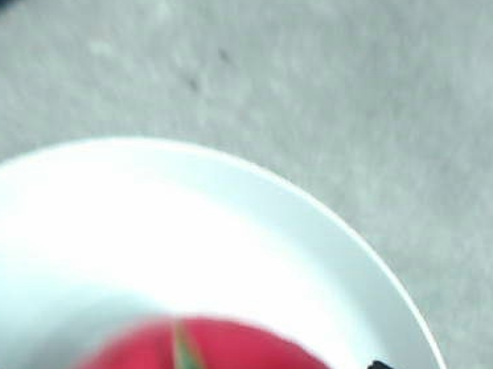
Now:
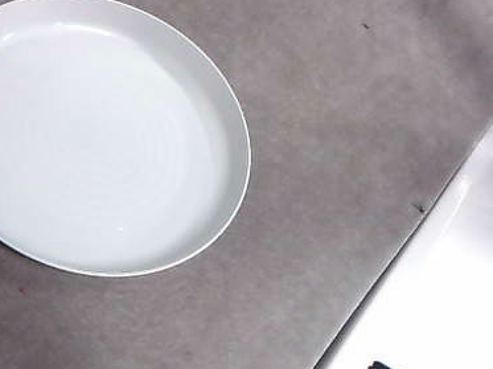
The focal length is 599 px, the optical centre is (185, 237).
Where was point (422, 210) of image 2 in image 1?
out of view
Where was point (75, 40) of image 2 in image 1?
[93, 224]
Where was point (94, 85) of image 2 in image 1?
[138, 308]
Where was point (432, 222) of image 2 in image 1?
out of view
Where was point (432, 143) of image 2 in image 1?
out of view
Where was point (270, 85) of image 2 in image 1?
[425, 228]
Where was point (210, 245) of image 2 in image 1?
out of view
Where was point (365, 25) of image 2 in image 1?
out of view
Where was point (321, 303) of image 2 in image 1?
out of view
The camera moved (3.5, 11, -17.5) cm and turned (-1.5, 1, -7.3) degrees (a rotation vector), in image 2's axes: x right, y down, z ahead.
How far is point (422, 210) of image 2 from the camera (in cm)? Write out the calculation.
Match in image 1: out of view, so can't triangulate
Estimated depth ≈ 42.9 cm
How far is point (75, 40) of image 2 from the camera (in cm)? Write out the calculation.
Match in image 1: (93, 224)
Lens distortion: small
Without the rotation = (93, 224) rotated by (1.5, -1, 7.3) degrees = (86, 196)
Shift in y = 196 - 40 = 156 px
Pixels from centre = 196 - 237 = -41 px
Depth = (focal length * move down - pixels from centre * move ahead) / shift = (599 * 11 - (-41) * (-17.5)) / 156 = (6589 - 717.5) / 156 = 5871.5 / 156 = 37.6 cm
